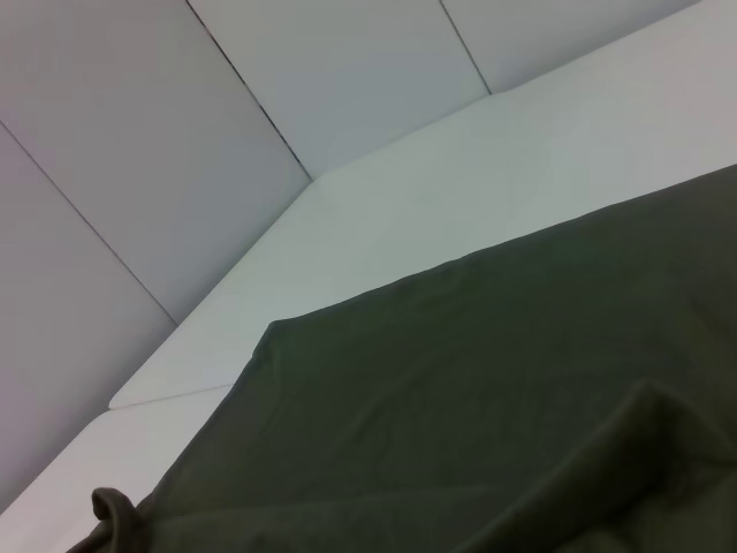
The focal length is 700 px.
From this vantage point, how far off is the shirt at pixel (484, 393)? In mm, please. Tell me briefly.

450 millimeters.

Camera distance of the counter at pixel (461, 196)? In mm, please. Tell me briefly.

Roughly 781 millimeters from the viewpoint.

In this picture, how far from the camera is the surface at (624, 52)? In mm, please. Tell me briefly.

About 853 millimeters from the camera.

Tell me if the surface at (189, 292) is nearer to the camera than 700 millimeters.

no

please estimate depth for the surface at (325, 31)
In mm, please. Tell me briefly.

I'd estimate 1107 millimeters.

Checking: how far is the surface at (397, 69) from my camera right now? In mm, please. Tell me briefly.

Somewhere near 1098 millimeters.

